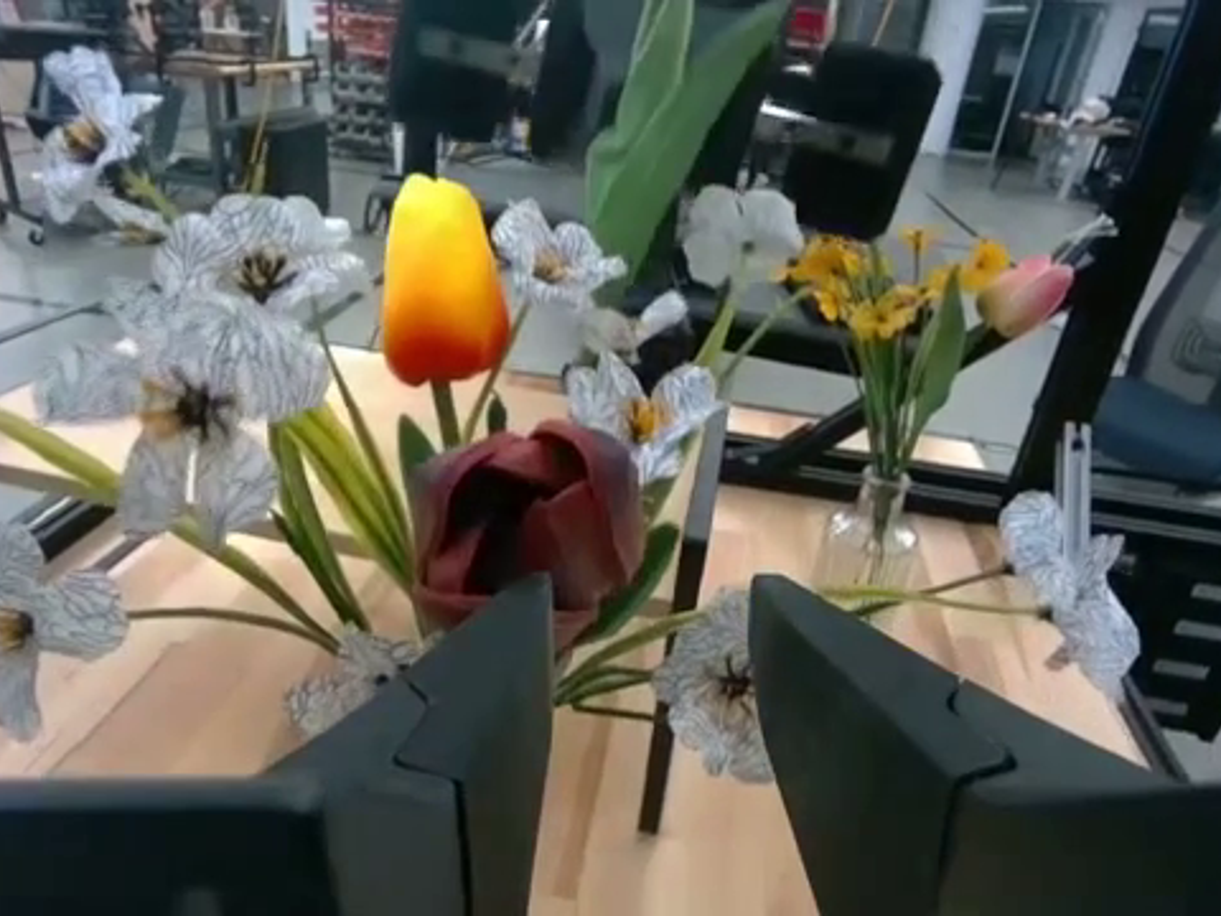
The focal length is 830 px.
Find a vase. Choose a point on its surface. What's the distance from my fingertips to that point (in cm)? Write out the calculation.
Where the fingertips would meet: at (656, 610), depth ≈ 11.0 cm
Vase: at (868, 543), depth ≈ 53.6 cm
Forward = object depth − fingertip depth = 53.6 − 11.0 = 42.6 cm
Right of the fingertips ≈ 17.8 cm
Down from the fingertips ≈ 3.1 cm
Distance = √(forward² + right² + down²) = √(42.6² + 17.8² + 3.1²) = 46.3 cm
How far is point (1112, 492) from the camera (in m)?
0.780
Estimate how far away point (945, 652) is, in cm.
57.7
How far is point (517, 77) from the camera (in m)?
0.283
